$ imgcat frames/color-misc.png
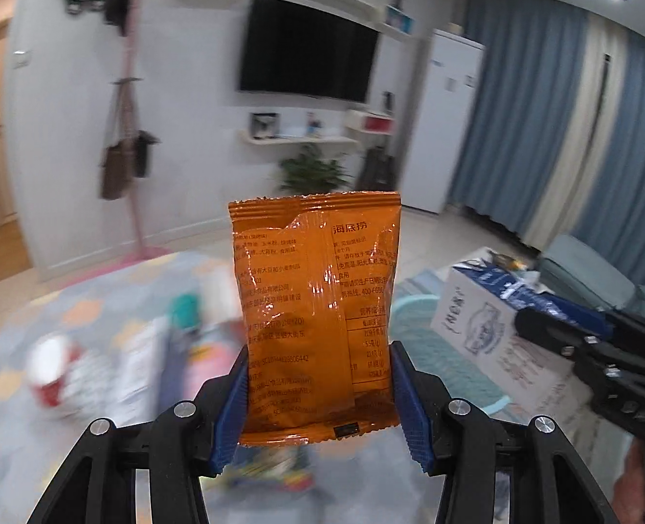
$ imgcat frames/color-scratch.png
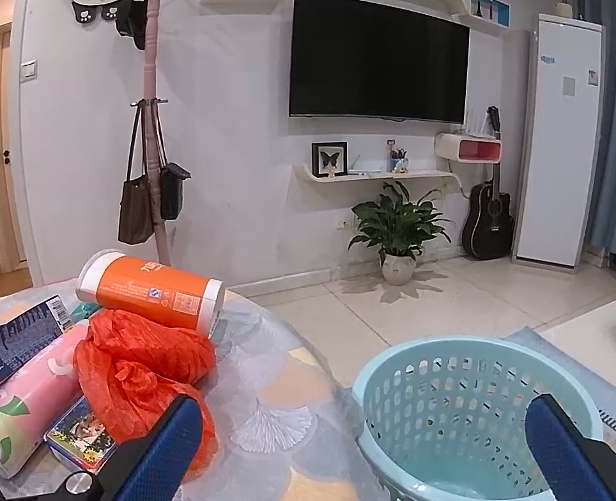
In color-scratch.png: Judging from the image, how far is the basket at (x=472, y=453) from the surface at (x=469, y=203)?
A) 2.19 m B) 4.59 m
A
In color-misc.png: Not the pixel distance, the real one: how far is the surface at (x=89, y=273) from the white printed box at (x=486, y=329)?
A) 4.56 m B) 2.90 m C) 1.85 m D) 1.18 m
C
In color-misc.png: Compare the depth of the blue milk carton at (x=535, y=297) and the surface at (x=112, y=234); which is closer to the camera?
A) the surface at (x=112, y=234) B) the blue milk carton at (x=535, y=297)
B
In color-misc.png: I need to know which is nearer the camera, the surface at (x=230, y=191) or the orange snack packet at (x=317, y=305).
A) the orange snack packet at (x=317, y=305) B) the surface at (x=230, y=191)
A
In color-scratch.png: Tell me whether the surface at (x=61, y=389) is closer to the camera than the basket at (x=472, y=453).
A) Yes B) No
A
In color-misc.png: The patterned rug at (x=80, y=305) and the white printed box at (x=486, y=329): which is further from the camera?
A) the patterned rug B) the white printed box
A
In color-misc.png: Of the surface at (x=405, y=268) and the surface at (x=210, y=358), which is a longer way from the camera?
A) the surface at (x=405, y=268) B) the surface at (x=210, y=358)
A
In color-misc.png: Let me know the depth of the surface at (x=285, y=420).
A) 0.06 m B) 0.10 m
B
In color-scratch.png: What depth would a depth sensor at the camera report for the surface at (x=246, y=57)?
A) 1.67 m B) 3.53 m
A
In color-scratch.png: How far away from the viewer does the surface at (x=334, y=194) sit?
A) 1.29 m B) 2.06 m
B
